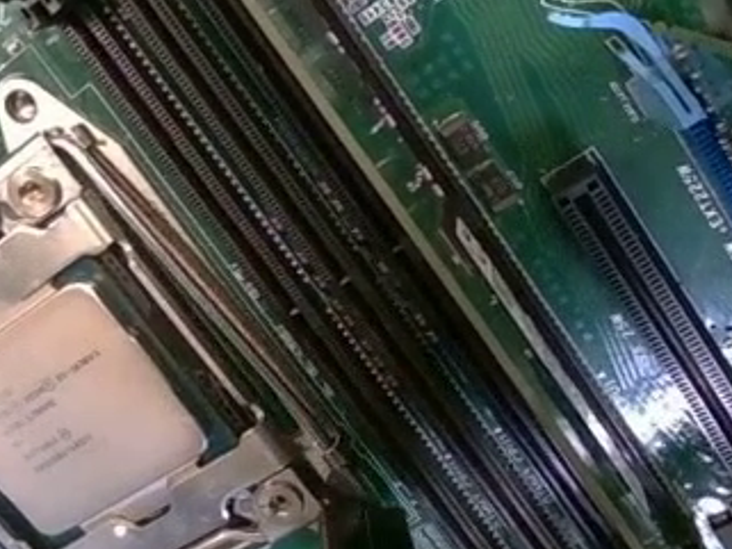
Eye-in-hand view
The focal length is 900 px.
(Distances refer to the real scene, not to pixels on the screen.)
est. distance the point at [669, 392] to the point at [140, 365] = 8.9 cm
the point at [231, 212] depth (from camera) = 14.4 cm
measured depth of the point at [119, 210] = 14.5 cm
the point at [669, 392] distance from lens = 15.3 cm
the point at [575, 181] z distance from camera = 13.4 cm
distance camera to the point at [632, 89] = 13.8 cm
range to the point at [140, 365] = 15.4 cm
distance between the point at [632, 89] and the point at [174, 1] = 7.1 cm
